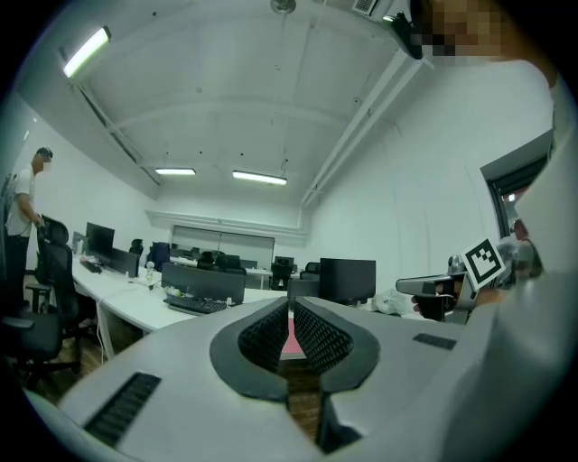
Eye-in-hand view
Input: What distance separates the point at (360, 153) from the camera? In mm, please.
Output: approx. 1960 millimeters
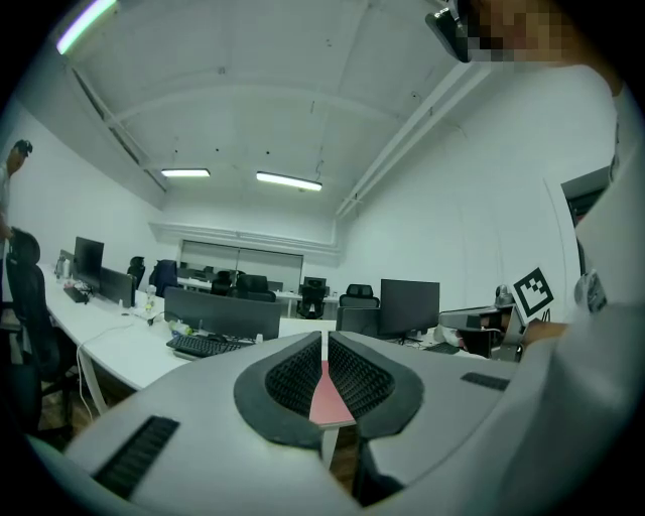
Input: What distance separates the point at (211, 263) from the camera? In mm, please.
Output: approx. 3506 millimeters
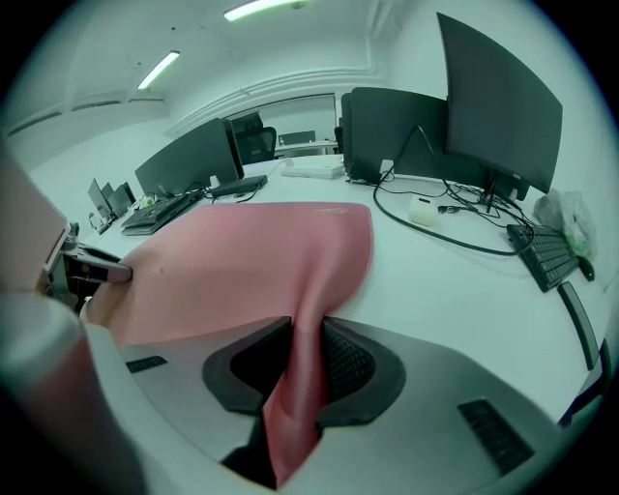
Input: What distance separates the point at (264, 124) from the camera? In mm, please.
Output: approx. 2716 millimeters
